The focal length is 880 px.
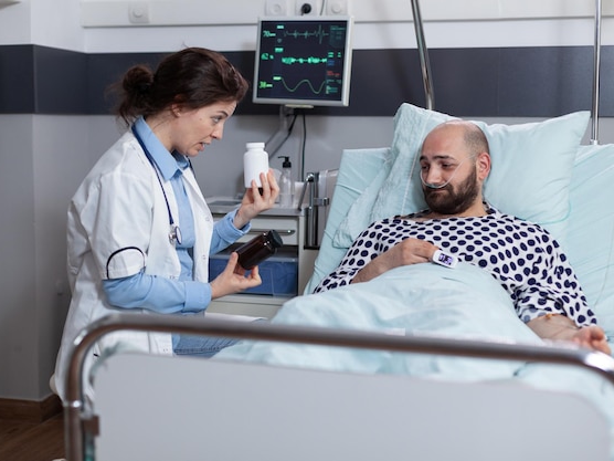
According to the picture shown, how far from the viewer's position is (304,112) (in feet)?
11.4

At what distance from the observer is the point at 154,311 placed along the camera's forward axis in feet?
7.16

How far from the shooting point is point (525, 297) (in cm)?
239

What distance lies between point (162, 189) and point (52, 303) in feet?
4.57

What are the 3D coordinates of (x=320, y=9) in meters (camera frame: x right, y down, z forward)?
(0.05, -0.85, 3.40)

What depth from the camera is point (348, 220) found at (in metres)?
2.83

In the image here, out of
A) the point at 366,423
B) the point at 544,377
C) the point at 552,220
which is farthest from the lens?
the point at 552,220

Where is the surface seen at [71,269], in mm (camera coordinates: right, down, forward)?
(-620, 102, 2306)

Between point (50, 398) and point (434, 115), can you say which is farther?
point (50, 398)

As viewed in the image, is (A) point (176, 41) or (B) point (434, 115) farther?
(A) point (176, 41)

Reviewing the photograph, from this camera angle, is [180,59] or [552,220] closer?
[180,59]

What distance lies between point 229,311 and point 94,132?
3.65 ft

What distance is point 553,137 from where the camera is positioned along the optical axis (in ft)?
8.96

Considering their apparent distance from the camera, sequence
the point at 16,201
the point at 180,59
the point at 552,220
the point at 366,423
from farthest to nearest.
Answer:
the point at 16,201
the point at 552,220
the point at 180,59
the point at 366,423

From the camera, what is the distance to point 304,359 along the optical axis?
5.43 ft

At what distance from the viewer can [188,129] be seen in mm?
2260

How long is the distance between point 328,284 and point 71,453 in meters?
1.19

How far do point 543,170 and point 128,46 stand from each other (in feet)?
6.01

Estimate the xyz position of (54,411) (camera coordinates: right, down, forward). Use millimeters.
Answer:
(-1000, 718, 3475)

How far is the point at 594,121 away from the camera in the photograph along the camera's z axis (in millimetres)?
2917

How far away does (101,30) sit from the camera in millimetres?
3641

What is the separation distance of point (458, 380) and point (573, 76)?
221 cm

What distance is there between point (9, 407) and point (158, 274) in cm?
153
